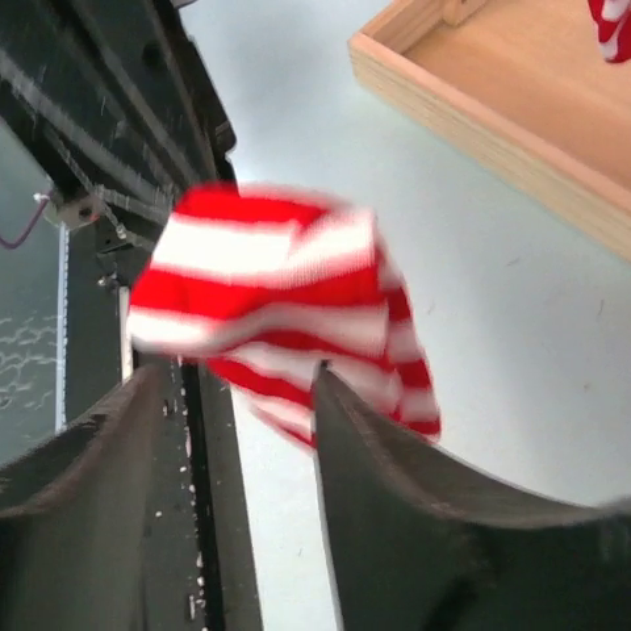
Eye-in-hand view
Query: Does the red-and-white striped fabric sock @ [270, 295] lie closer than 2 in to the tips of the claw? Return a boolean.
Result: True
